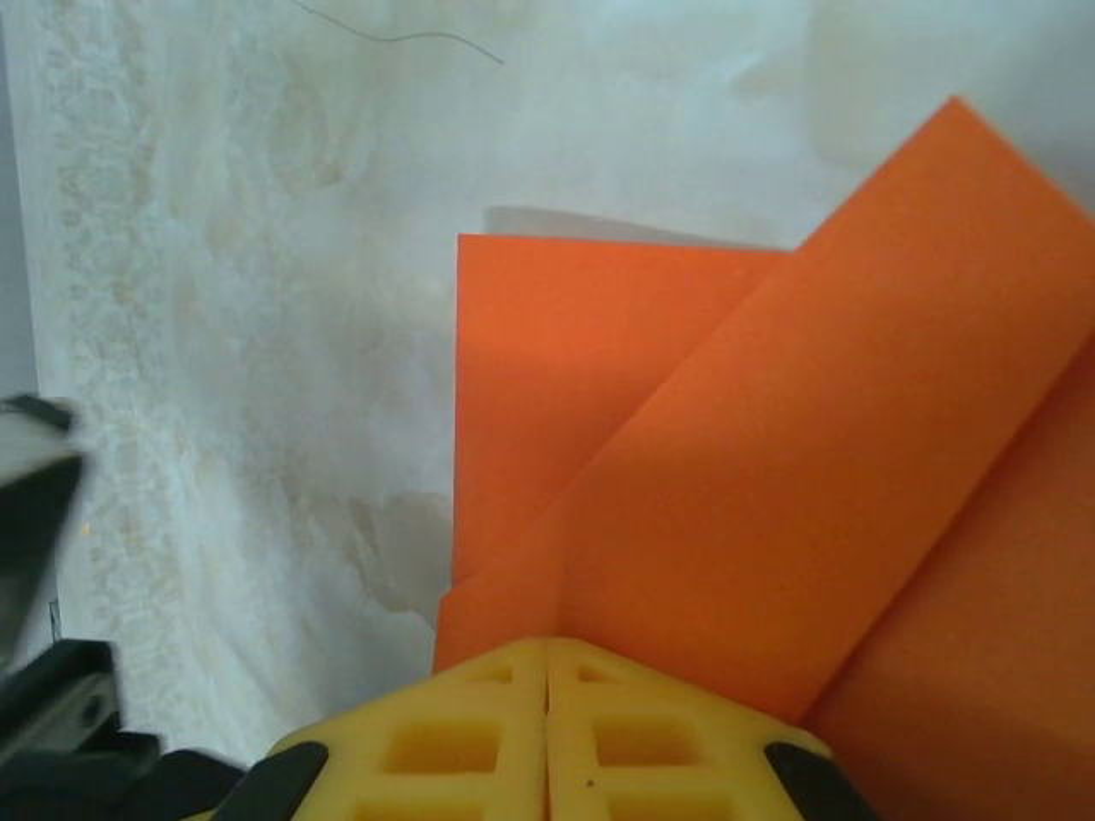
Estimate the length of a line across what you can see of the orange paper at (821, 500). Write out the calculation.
Real size ≈ 3.0 cm
Opposite edges: (684, 363), (904, 583)
Size in the image = sqrt((904 - 684)^2 + (583 - 363)^2) = 311 px
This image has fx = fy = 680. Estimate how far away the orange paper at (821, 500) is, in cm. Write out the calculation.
Depth = focal length * real size / size in the image = 680 * 3.0 / 311 = 6.6 cm
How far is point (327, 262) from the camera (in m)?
0.138
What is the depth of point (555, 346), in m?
0.089
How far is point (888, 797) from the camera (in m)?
0.065
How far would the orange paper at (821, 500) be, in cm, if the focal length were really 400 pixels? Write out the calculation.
Depth = focal length * real size / size in the image = 400 * 3.0 / 311 = 3.9 cm
